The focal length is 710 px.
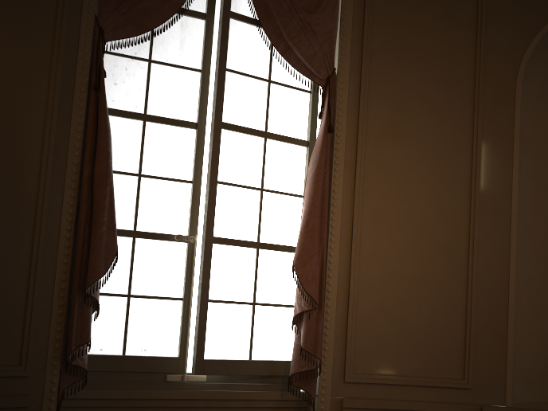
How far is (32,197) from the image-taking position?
3.28 metres

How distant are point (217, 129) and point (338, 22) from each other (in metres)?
0.98

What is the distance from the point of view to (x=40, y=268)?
3.24 metres

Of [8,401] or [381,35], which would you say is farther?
[381,35]

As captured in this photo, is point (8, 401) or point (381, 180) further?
point (381, 180)

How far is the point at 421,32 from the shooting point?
403cm

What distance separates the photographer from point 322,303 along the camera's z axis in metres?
3.68

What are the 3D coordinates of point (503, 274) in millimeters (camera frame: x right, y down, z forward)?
(1263, 378, 3798)

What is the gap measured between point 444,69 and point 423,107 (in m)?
0.26

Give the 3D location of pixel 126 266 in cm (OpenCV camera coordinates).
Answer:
(-76, 32, 369)

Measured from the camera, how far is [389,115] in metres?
3.95

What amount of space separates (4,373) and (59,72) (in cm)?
138

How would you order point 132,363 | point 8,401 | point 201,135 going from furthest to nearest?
point 201,135 > point 132,363 > point 8,401

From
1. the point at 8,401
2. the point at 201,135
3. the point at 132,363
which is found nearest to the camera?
the point at 8,401

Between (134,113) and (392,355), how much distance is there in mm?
1882

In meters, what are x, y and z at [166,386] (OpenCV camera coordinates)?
(-0.55, 0.94, 3.66)

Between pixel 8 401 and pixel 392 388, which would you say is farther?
pixel 392 388

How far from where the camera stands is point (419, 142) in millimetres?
3936

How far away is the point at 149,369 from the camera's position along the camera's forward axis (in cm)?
364

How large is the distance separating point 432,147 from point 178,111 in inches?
55.9

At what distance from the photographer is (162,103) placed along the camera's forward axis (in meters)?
3.86

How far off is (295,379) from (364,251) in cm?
79

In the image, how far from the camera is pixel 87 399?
352cm
